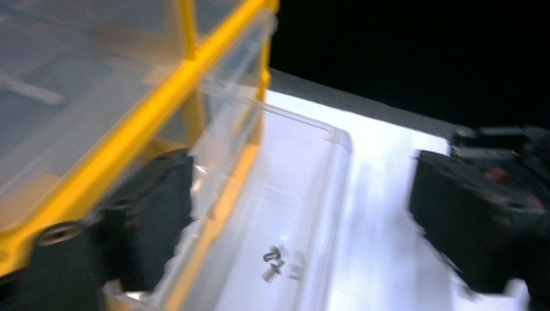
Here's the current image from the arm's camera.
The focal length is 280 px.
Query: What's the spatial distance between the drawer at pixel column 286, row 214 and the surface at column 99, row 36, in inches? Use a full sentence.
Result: Measured in 3D, the distance from the drawer at pixel column 286, row 214 to the surface at column 99, row 36 is 11 in.
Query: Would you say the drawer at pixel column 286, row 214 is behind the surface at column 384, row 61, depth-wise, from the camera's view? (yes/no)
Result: No.
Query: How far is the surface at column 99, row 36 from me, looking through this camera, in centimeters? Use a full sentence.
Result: The distance from the camera to the surface at column 99, row 36 is 10 cm.
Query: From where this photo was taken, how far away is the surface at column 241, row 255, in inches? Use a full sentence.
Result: In this image, the depth of the surface at column 241, row 255 is roughly 12 in.
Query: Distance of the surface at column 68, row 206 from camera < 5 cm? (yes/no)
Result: No.
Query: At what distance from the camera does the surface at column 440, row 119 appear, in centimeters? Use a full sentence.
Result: The surface at column 440, row 119 lies at roughly 129 cm from the camera.
